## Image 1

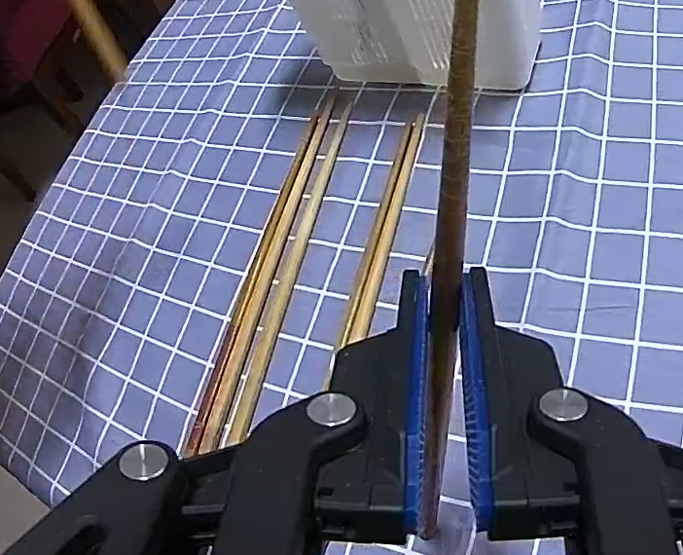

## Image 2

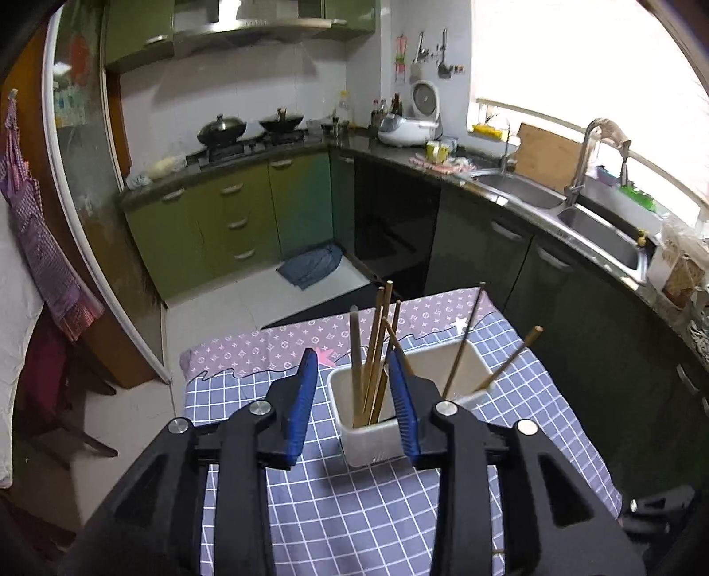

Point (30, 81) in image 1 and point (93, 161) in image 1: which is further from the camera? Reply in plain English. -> Between point (30, 81) in image 1 and point (93, 161) in image 1, the more distant from the lens is point (30, 81) in image 1.
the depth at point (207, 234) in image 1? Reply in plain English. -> Point (207, 234) in image 1 has a depth from the camera of 36 cm.
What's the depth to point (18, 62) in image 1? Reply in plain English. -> From where the picture was taken, point (18, 62) in image 1 is about 122 cm away.
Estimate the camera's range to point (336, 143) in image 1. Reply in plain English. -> The picture puts point (336, 143) in image 1 at a depth of 35 cm.
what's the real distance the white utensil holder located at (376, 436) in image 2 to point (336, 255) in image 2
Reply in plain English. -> In the real scene, the white utensil holder located at (376, 436) in image 2 and point (336, 255) in image 2 are separated by 176 cm, point to point.
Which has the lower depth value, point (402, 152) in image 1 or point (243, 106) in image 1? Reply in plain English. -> Of point (402, 152) in image 1 and point (243, 106) in image 1, nearest the camera position is point (402, 152) in image 1.
